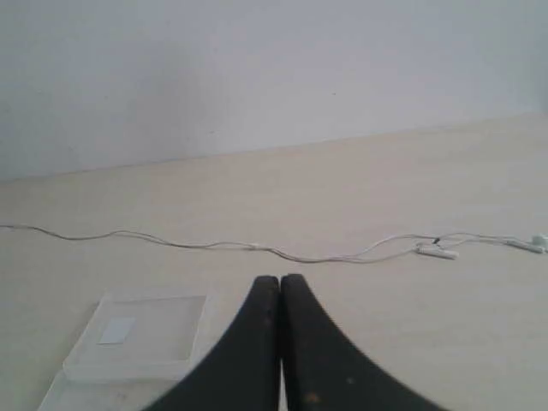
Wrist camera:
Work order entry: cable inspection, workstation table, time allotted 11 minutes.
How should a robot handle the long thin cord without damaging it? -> Grip it gently and avoid yanking it.
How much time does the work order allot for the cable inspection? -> 11 minutes
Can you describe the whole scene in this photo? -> A pale tabletop stands in front of a plain light wall, with a thin cable running across it. A shallow, pale box-like container sits at the lower left, and dark gripper fingers reach in from the bottom edge.
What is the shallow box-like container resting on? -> The container is resting on the pale tabletop.
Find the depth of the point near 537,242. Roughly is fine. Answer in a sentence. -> The picture puts the point near 537,242 at a depth of 17in.
